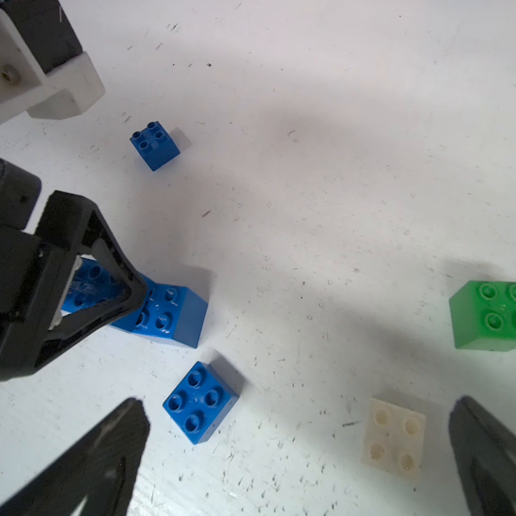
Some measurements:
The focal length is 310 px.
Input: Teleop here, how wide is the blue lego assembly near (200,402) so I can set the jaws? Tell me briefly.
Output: Approximately 3.4 cm.
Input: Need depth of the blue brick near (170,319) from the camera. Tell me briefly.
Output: Maybe 19.6 cm.
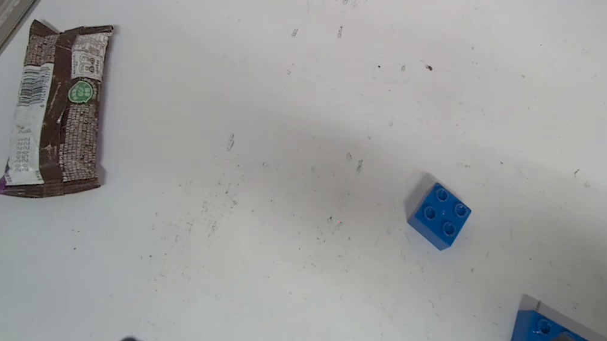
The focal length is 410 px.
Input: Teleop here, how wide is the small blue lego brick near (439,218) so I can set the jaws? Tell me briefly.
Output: Approximately 3.2 cm.
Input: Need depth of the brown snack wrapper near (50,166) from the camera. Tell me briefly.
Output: Maybe 26.8 cm.
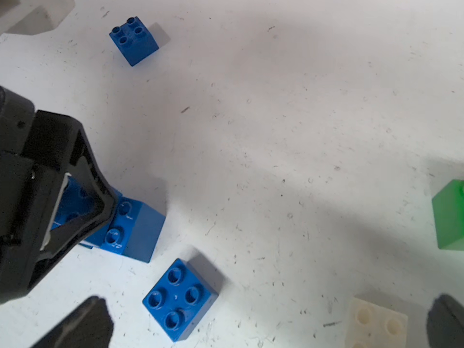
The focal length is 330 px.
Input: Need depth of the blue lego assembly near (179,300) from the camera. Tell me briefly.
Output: Maybe 19.8 cm.
